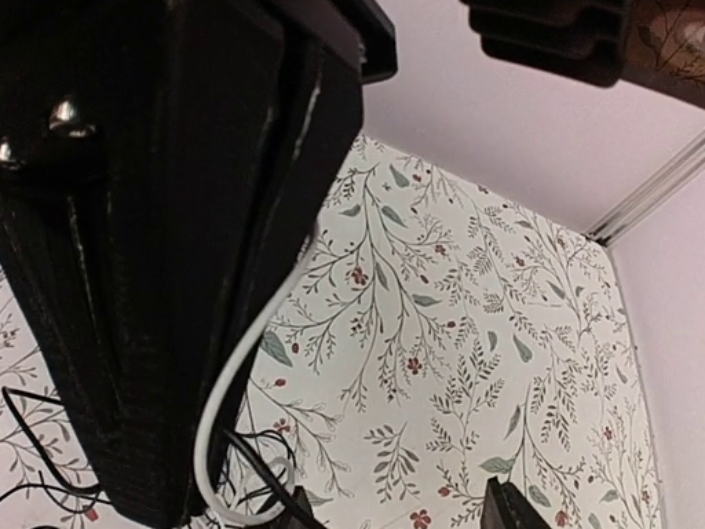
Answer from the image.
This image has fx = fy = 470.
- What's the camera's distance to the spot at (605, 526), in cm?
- Around 36.4 cm.
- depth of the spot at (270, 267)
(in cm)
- 6.8 cm, roughly.
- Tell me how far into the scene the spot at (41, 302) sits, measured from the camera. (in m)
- Roughly 0.066 m.
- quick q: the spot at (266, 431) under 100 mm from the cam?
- No.
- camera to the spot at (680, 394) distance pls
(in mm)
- 468 mm or so.
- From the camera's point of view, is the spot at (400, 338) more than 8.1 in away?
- Yes.
